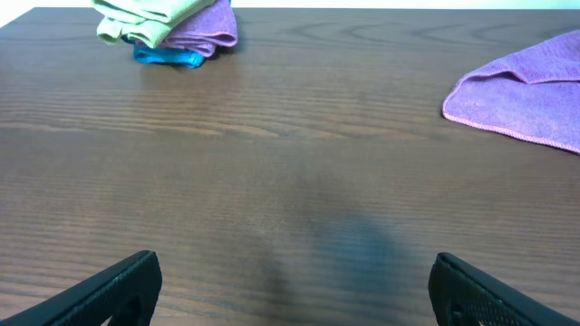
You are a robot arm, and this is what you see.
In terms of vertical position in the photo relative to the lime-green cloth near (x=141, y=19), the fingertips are further down.
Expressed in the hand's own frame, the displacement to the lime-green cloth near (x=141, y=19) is 17 centimetres to the left, 7 centimetres up and 30 centimetres forward.
